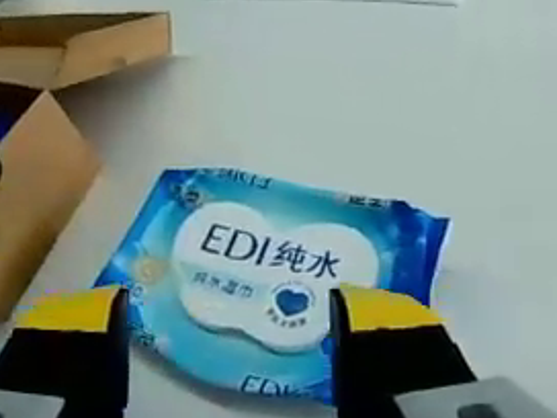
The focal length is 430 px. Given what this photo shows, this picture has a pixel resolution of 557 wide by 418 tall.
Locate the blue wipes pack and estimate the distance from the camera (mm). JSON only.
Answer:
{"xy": [273, 279], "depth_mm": 220}

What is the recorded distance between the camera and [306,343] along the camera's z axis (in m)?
0.201

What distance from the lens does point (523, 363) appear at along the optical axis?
0.200 m

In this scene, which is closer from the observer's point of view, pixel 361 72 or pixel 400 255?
pixel 400 255

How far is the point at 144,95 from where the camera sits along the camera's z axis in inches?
14.80

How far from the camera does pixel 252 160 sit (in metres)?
0.311

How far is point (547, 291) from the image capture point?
217mm

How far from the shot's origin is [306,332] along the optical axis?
20.3 centimetres

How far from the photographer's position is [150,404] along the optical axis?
22.6cm

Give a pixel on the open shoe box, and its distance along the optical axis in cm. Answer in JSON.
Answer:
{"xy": [13, 160], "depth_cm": 24.5}

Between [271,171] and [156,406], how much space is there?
0.175m

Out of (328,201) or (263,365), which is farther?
(328,201)

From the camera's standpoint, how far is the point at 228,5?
438 mm

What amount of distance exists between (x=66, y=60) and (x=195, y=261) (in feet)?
0.534

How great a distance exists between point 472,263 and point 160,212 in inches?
7.43

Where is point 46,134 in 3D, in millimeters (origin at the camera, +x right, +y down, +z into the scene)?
(-161, -46, 266)

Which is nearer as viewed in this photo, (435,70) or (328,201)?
(328,201)

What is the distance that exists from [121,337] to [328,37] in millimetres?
346

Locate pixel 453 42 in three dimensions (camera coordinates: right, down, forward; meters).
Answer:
(0.159, -0.138, 0.339)
